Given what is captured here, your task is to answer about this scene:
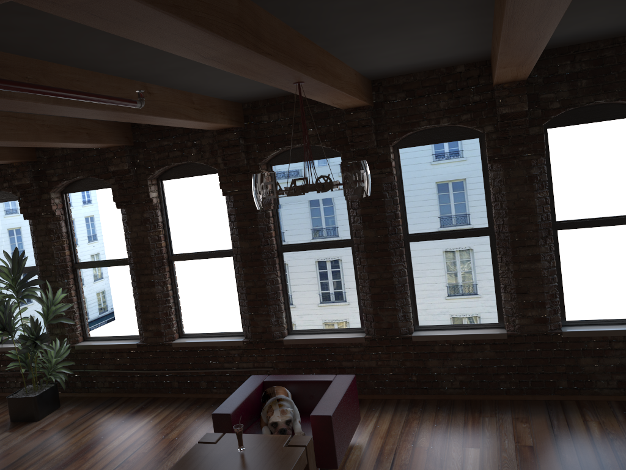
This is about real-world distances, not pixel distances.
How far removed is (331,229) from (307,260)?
461 millimetres

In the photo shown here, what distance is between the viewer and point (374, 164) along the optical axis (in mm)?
5651

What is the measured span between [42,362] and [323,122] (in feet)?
15.2

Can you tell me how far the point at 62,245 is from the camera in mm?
7086

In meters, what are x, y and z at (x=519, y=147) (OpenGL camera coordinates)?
(1.99, 0.60, -5.21)

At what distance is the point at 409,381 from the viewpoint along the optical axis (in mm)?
5797

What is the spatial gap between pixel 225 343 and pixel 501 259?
3275 millimetres

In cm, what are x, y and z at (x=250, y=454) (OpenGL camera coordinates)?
(-45, -177, -392)

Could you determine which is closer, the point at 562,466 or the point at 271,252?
the point at 562,466

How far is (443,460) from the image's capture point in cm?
453

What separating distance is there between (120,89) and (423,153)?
3.13 meters

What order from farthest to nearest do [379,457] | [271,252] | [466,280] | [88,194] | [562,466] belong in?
[88,194] > [271,252] > [466,280] > [379,457] > [562,466]

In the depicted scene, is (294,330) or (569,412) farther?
(294,330)

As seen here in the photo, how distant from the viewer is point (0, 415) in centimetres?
682

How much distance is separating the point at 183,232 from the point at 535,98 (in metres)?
4.23

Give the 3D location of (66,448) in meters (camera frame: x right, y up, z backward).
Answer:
(-2.56, -2.48, -5.63)

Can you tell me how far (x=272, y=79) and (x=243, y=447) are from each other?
2.65m

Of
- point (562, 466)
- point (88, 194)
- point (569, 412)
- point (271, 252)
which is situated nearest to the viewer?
point (562, 466)

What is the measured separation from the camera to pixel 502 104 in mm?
5055

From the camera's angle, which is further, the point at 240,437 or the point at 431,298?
the point at 431,298

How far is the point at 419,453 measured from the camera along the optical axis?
184 inches

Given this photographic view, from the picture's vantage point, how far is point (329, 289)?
615 centimetres

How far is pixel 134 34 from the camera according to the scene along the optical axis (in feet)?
6.96
